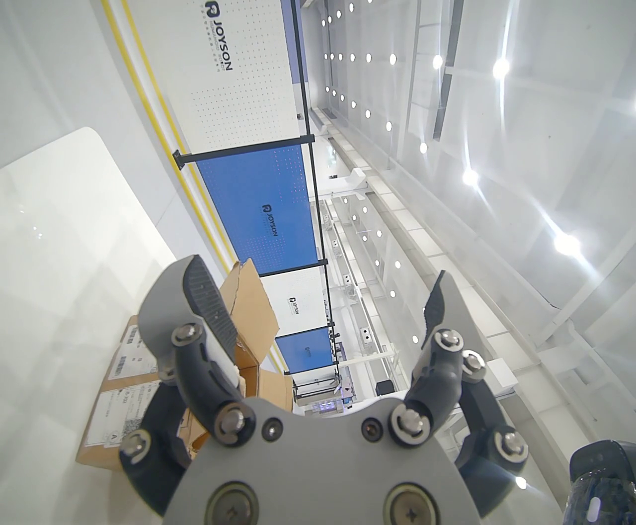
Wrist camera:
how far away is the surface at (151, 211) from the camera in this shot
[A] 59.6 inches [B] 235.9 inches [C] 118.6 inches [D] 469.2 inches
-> [A]
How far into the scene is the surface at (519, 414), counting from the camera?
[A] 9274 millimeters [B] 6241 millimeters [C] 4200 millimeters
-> [B]
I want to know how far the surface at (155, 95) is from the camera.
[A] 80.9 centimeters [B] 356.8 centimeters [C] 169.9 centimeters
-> [C]
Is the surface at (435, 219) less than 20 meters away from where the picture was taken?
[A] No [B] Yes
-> [B]
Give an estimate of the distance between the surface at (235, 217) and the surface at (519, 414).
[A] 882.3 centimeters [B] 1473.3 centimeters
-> [A]
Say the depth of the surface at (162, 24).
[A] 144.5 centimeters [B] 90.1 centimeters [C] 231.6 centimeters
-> [A]
